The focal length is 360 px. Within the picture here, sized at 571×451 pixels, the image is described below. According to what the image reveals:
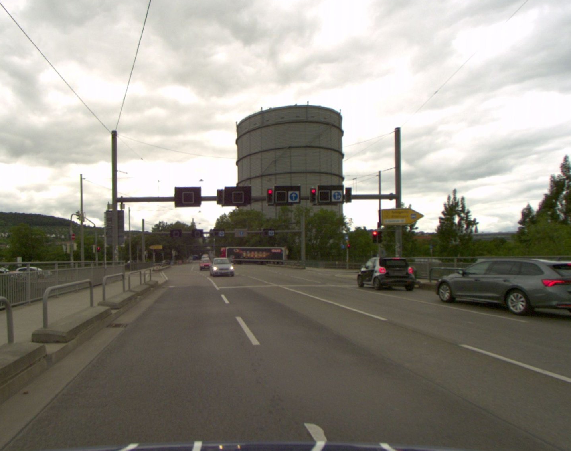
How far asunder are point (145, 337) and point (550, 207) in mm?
31124

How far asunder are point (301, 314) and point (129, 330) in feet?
16.1

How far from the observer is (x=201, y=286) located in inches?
834

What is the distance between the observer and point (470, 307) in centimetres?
1326

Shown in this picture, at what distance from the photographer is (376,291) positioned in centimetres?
1813

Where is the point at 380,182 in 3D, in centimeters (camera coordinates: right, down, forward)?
(1013, -479, 4697)

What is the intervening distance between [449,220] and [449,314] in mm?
25107

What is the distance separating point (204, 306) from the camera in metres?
12.3

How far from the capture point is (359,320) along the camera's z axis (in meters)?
9.61

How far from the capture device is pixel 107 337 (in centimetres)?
703

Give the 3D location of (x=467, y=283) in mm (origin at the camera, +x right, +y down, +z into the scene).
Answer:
(5200, 1818, 12460)

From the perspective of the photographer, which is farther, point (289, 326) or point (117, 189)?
point (117, 189)

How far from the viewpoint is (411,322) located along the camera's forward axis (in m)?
9.78

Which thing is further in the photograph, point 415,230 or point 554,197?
point 415,230

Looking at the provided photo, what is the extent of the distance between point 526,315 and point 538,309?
0.34m

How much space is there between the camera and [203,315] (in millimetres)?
9827

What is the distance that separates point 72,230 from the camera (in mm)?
28431

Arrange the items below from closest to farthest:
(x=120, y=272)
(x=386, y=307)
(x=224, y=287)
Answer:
(x=386, y=307)
(x=224, y=287)
(x=120, y=272)

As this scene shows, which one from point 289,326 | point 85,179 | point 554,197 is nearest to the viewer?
point 289,326

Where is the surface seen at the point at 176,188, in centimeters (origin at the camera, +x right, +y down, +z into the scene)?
(-744, -256, 2363)

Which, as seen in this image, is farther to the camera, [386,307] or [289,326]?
[386,307]

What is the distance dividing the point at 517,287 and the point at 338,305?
4.65m

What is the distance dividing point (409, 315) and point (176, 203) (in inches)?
666
